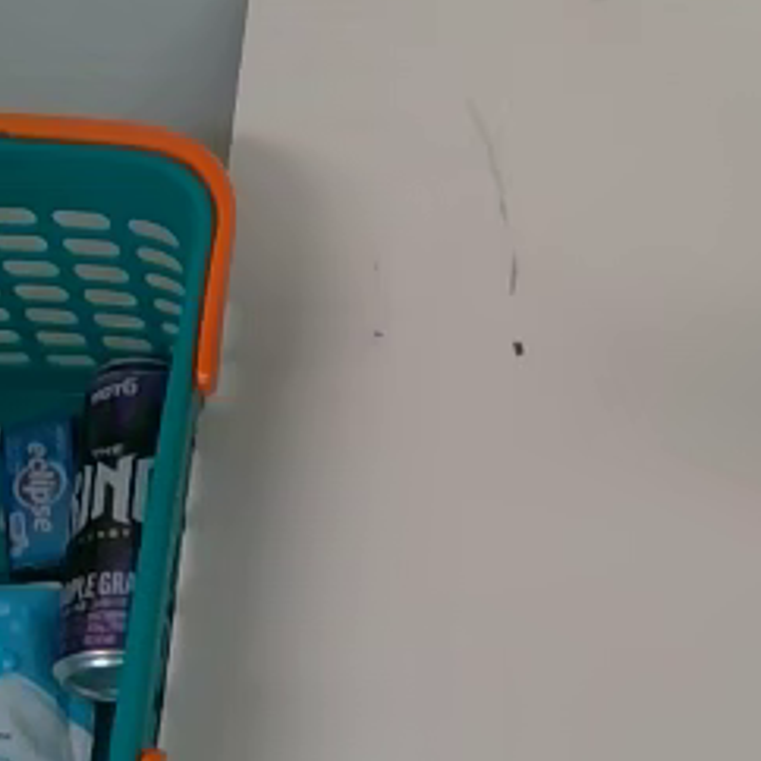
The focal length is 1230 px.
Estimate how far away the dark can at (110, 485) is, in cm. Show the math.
Real size ≈ 15.7 cm
Endpoints: (78, 693), (130, 360)
Size in the image = sqrt((130 - 78)^2 + (693 - 360)^2) = 337 px
Depth = focal length * real size / size in the image = 1230 * 15.7 / 337 = 57.3 cm
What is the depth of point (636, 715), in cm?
43.6
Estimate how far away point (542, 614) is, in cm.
45.3
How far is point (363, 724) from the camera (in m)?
0.435
